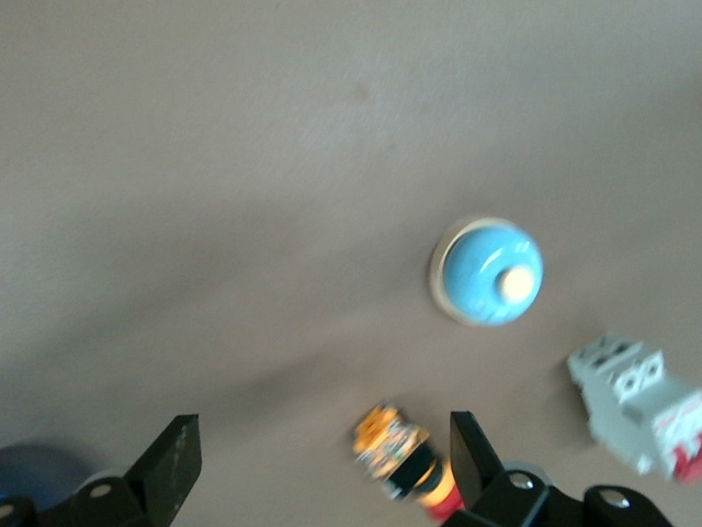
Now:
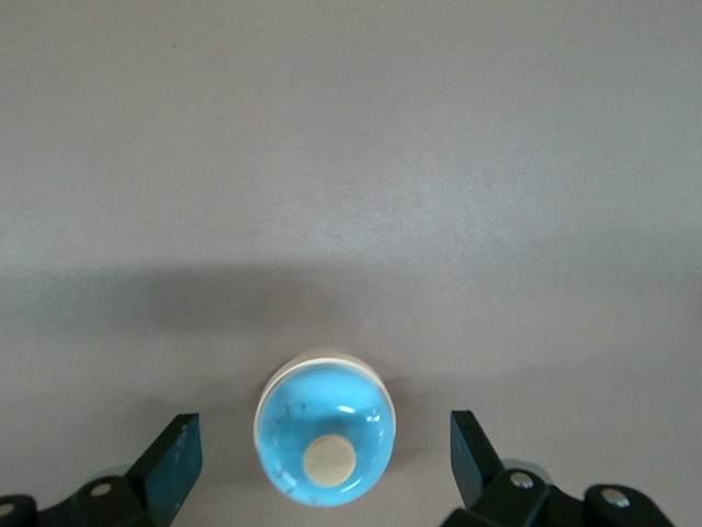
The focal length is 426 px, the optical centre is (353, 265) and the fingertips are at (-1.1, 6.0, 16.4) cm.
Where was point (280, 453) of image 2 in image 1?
[481, 294]
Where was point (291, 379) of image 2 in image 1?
[459, 247]
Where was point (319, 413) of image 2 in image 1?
[497, 259]
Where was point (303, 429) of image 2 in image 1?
[491, 273]
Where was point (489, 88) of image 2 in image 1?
out of view
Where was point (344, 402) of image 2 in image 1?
[509, 247]
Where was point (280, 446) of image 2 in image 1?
[479, 289]
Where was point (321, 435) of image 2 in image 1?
[506, 270]
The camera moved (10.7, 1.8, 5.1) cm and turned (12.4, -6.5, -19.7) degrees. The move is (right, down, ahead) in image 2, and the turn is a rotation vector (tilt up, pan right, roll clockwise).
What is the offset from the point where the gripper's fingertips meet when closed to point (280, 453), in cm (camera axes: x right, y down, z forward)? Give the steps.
Same point in image 1: (481, 294)
Lens distortion: small
Without the rotation = (481, 294) rotated by (-12.4, 6.5, 19.7) degrees = (507, 446)
Parallax in x = 507 − 280 = 227 px
Pixels from centre = 507 − 353 = 154 px
Depth = (focal length × move right − pixels from centre × move ahead) / parallax = (426 × 10.7 − 154 × 5.1) / 227 = (4558.2 − 785.4) / 227 = 3772.8 / 227 = 16.6 cm
Right of the camera = (x − centre x) × depth / focal length = (280 − 353) × 16.6 / 426 = -2.8 cm
Down from the camera = (y − centre y) × depth / focal length = (453 − 265) × 16.6 / 426 = 7.3 cm
Offset = (right, down, depth) − fingertips = (-2.8, 7.3, 16.6) − (-1.1, 6.0, 16.4) = (-1.7, 1.3, 0.2) cm
Between the fingers? maybe
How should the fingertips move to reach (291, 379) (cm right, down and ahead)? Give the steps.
Same point in image 1: (459, 247)
Lens distortion: small
Without the rotation = (459, 247) rotated by (-12.4, 6.5, 19.7) degrees = (498, 387)
Parallax in x = 498 − 291 = 207 px
Pixels from centre = 498 − 353 = 145 px
Depth = (focal length × move right − pixels from centre × move ahead) / parallax = (426 × 10.7 − 145 × 5.1) / 207 = (4558.2 − 739.5) / 207 = 3818.7 / 207 = 18.4 cm
Right of the camera = (x − centre x) × depth / focal length = (291 − 353) × 18.4 / 426 = -2.7 cm
Down from the camera = (y − centre y) × depth / focal length = (379 − 265) × 18.4 / 426 = 4.9 cm
Offset = (right, down, depth) − fingertips = (-2.7, 4.9, 18.4) − (-1.1, 6.0, 16.4) = (-1.6, -1.1, 2.0) cm
Between the fingers? no
